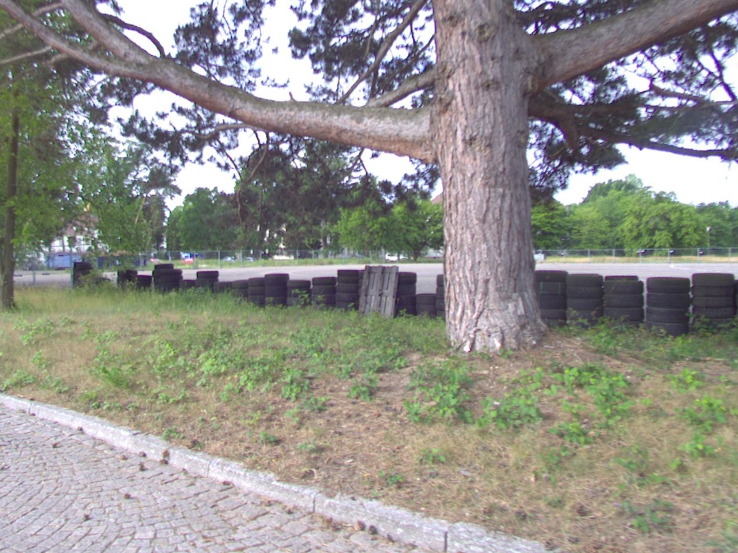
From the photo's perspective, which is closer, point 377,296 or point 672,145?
point 672,145

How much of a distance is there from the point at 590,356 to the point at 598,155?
6.60 metres

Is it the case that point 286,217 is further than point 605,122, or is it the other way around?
point 286,217

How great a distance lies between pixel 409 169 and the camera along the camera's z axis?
40.0 feet

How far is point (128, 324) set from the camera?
34.6 feet

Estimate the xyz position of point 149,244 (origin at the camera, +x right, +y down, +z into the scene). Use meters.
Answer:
(-6.45, -0.89, 17.52)

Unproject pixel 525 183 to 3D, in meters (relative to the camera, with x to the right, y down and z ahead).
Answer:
(1.49, -0.88, 6.17)

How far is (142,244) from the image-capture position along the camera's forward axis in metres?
17.7

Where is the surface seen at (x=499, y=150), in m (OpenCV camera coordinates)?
(1.22, -1.17, 6.01)

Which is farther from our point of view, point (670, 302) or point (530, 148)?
point (670, 302)

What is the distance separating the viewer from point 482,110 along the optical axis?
19.6ft

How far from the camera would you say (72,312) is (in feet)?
41.1

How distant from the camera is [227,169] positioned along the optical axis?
1336 cm

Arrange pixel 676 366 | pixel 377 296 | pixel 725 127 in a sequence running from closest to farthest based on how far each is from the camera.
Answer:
pixel 676 366 → pixel 725 127 → pixel 377 296

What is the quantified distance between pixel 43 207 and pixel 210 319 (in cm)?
598

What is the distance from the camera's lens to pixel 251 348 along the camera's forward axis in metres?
8.22

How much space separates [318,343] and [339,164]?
18.6ft

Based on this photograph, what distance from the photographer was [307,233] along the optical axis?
12.4 m

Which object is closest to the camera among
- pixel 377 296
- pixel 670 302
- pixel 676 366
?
pixel 676 366

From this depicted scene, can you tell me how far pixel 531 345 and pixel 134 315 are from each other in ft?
28.1

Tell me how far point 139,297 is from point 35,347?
8533mm

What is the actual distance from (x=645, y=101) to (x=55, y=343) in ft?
26.8

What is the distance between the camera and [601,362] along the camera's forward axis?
5.71 meters
